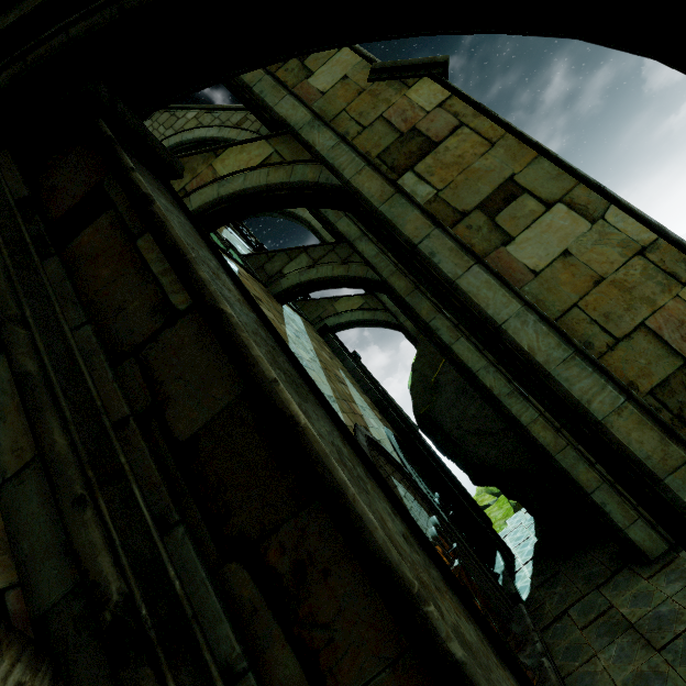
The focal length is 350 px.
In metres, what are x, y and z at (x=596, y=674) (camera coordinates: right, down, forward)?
(4.19, 5.47, 5.82)

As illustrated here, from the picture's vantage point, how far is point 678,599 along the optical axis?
5908mm

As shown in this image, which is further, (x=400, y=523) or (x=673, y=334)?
(x=673, y=334)

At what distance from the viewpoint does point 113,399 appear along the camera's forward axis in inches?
56.9

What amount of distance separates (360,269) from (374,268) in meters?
0.45

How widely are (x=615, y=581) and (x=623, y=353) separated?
19.9 feet

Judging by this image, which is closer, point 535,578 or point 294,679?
point 294,679

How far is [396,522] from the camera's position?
1.41 m

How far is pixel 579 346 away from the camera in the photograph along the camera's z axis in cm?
456

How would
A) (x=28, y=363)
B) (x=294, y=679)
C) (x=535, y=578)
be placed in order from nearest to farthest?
(x=294, y=679) → (x=28, y=363) → (x=535, y=578)

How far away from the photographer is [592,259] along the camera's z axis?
4.84 m

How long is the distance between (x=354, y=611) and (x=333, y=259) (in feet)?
33.9

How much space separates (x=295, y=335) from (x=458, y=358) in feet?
14.2

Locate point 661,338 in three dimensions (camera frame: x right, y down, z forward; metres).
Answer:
(4.02, -0.07, 4.40)

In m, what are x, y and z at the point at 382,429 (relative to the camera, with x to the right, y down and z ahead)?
(1.19, 2.62, 10.74)

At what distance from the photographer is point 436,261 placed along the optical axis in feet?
17.6

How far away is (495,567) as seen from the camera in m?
9.85

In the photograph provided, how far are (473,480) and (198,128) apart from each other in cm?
1625

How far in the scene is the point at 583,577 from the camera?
814 centimetres

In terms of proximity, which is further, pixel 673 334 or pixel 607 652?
pixel 607 652

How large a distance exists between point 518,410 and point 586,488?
2.06 metres

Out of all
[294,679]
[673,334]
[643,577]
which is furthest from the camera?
[643,577]

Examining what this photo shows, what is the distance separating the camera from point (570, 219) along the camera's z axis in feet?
16.6
